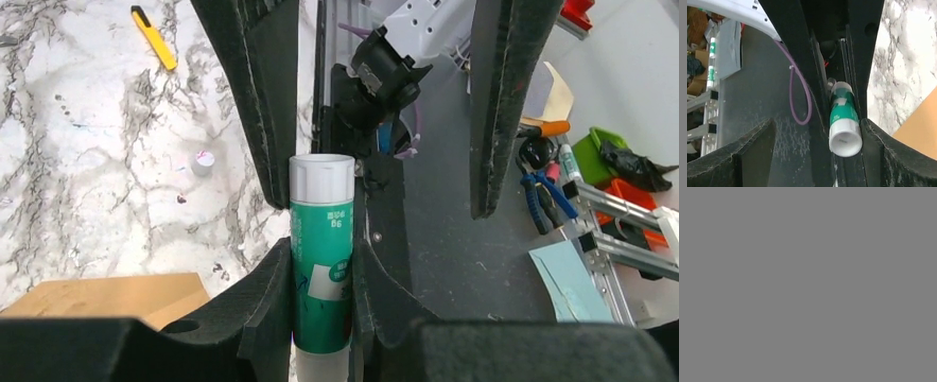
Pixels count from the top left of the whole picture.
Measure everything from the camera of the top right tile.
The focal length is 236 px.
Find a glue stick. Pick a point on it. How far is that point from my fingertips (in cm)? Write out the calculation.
Where the fingertips would meet: pixel (816, 123), depth ≈ 14.9 cm
Glue stick: pixel (845, 121), depth ≈ 14.2 cm
Forward = object depth − fingertip depth = 14.2 − 14.9 = -0.7 cm
Right of the fingertips ≈ 1.8 cm
Down from the fingertips ≈ -0.2 cm
Straight-line distance = √(forward² + right² + down²) = √((-0.7)² + 1.8² + (-0.2)²) = 1.9 cm
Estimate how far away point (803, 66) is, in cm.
14.5
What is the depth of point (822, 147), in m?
0.508
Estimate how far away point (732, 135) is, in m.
0.708
